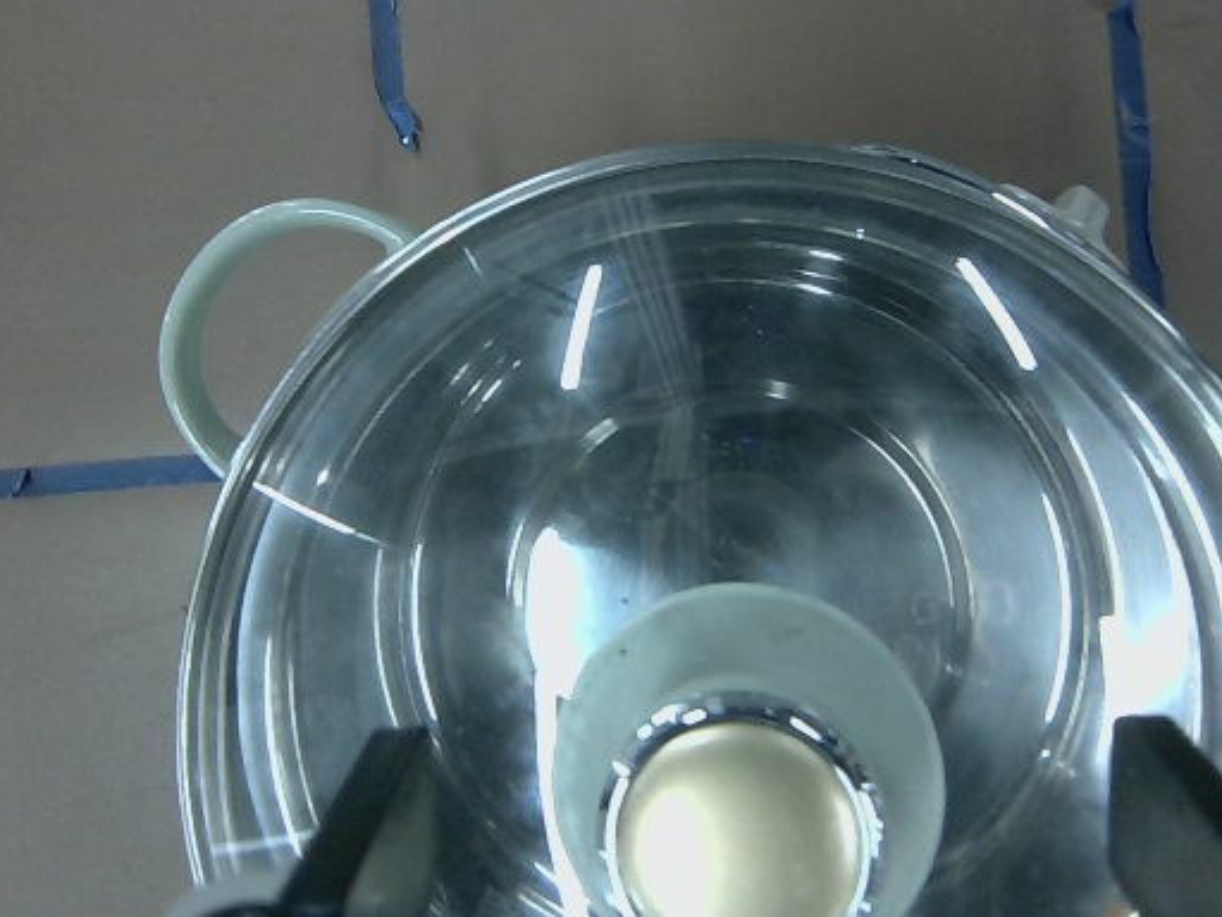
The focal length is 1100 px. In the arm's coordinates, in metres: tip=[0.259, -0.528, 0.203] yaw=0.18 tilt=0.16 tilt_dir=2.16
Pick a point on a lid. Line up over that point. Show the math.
Lid: at (1053, 469)
Going straight down, the gripper lands at: (764, 731)
Gap right in the image ≈ 0.075 m
Gap up in the image ≈ 0.031 m
Image right, in the arm's axes = (cos(yaw), sin(yaw)) = (cos(0.18), sin(0.18)) = (0.984, 0.179)
Image up, in the arm's axes = (-sin(yaw), cos(yaw)) = (-0.179, 0.984)
Move = gap right × image right + gap up × image up = 0.075 × (0.984, 0.179) + 0.031 × (-0.179, 0.984) = (0.068, 0.044) m
Goal = tip + move = (0.259, -0.528) + (0.068, 0.044) = (0.327, -0.484) m
Length of the move = √(0.068² + 0.044²) = 0.081 m
Lined up before the move (within 0.02 m)? 0.081 ≥ 0.02, so no
